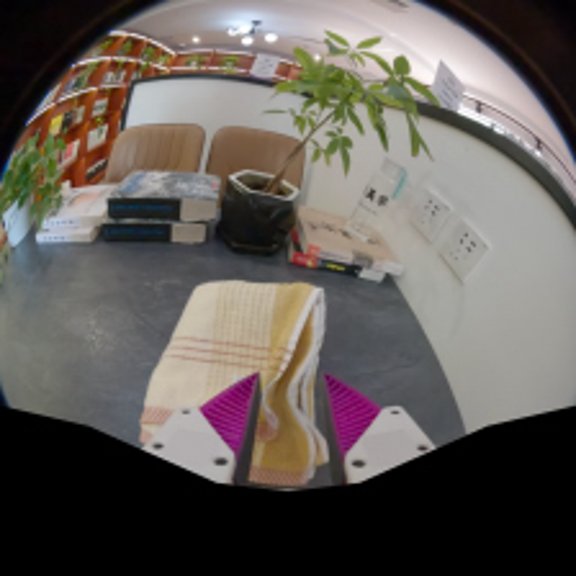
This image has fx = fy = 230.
In this picture, how far from the camera is the spot at (x=325, y=201) (centimetres)?
Estimated at 83.4 centimeters.
Let me know the depth of the spot at (x=137, y=338). Report lengths in centimetres.
The camera is 22.1 centimeters from the spot at (x=137, y=338).
What's the distance to the spot at (x=330, y=217) from the camera position (centimetres)?
About 50.3 centimeters from the camera.
Looking at this photo, is the spot at (x=165, y=320) or the spot at (x=397, y=127) farther from where the picture was taken?
The spot at (x=397, y=127), I'd say.
